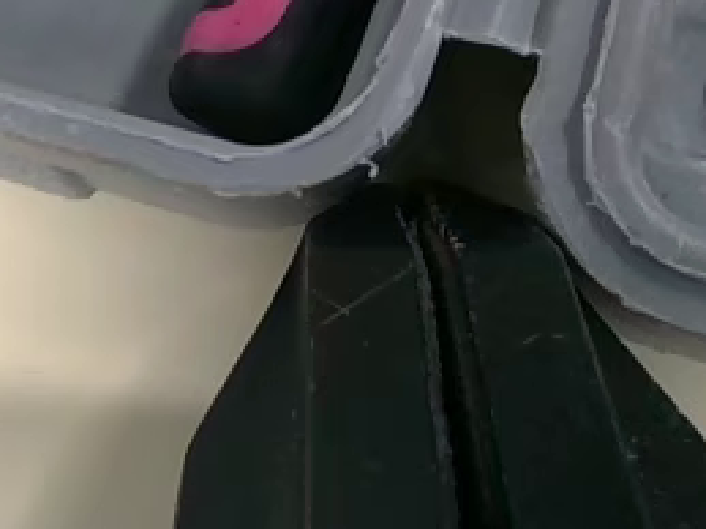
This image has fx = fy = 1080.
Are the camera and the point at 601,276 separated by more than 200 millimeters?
no

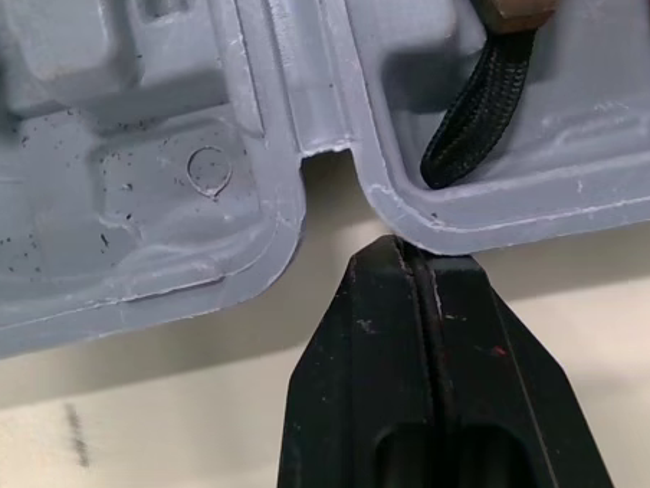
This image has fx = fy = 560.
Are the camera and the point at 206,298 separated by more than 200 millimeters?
no

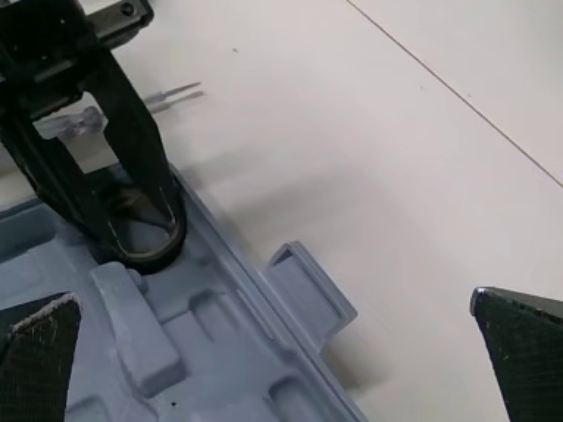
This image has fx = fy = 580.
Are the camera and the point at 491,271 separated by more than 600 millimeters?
no

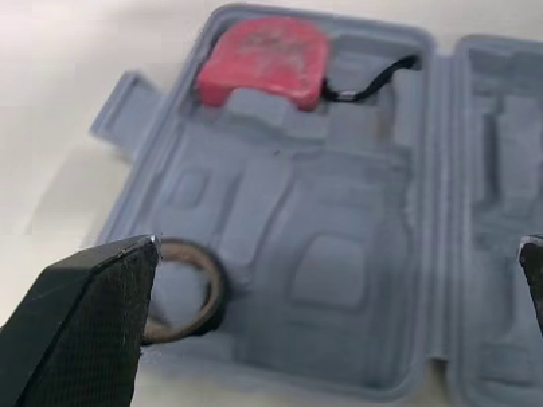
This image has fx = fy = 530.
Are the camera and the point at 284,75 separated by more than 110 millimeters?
yes

